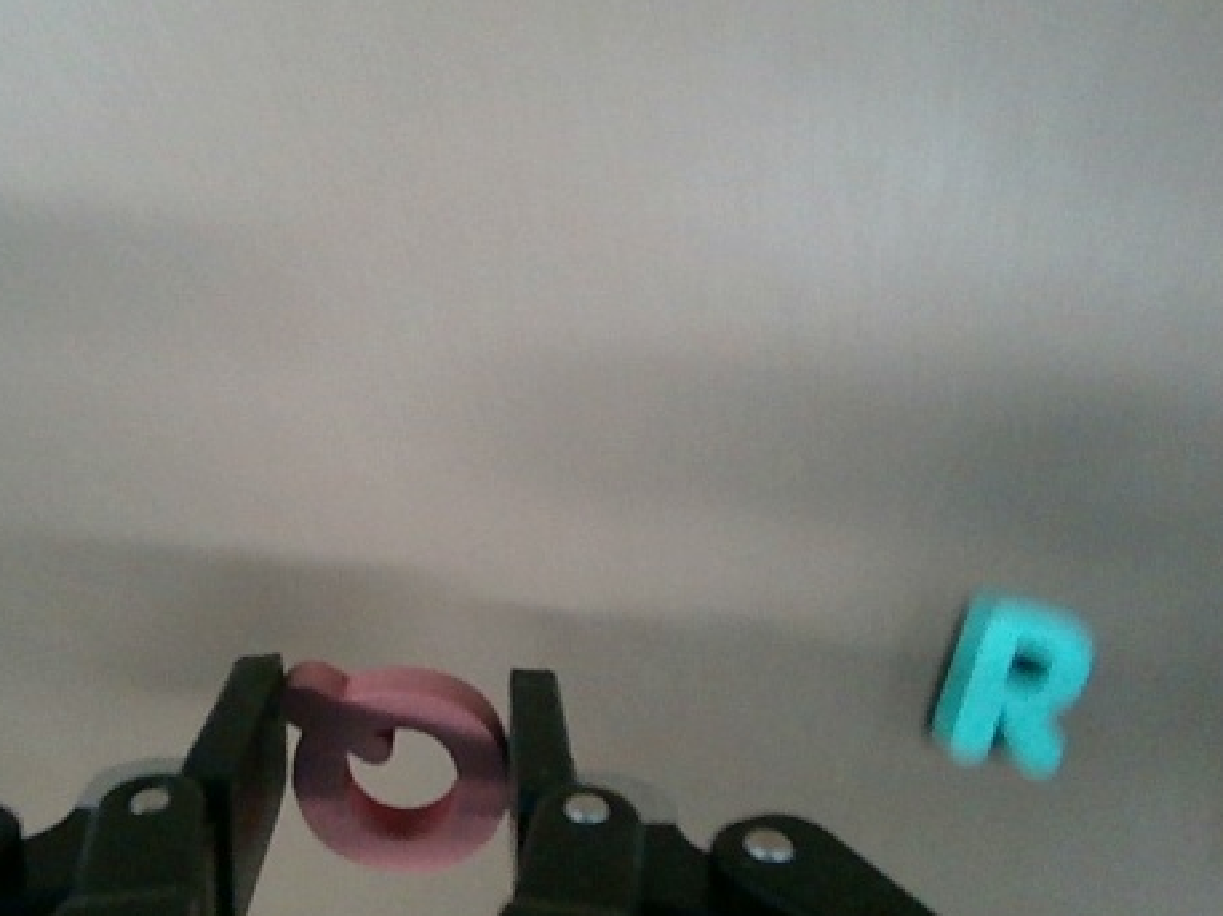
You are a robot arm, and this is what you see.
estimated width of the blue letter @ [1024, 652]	1 inch
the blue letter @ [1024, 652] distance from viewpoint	9 inches
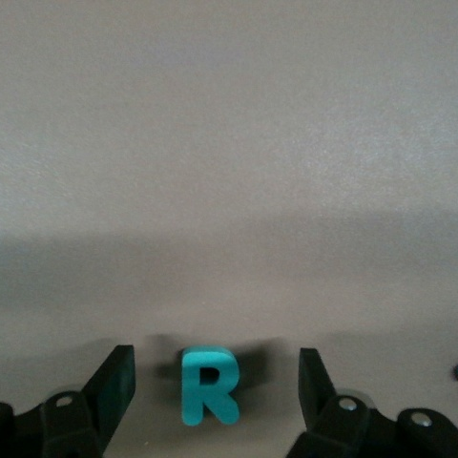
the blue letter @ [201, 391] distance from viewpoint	6 inches
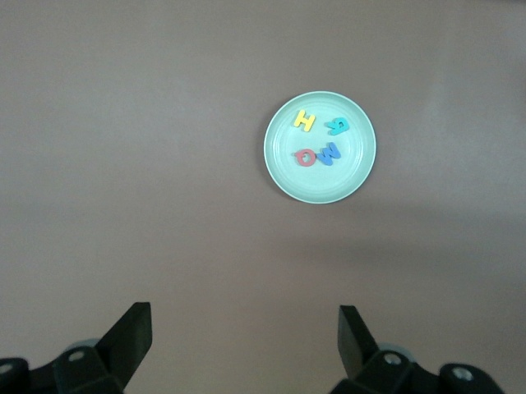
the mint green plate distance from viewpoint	23 inches
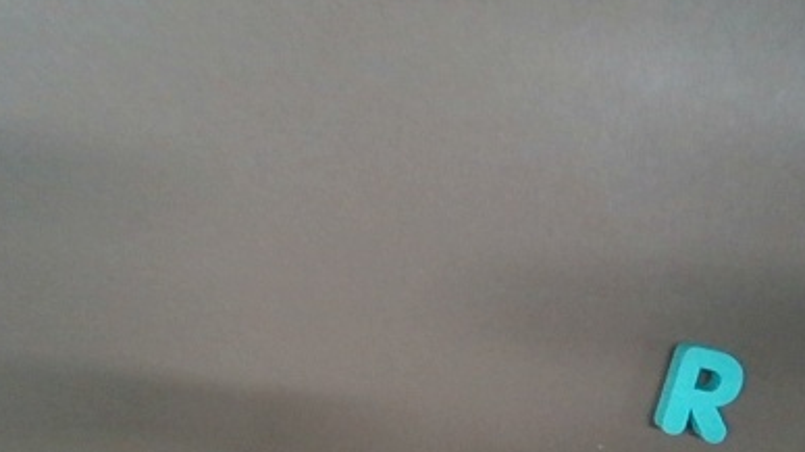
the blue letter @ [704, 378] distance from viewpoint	12 inches
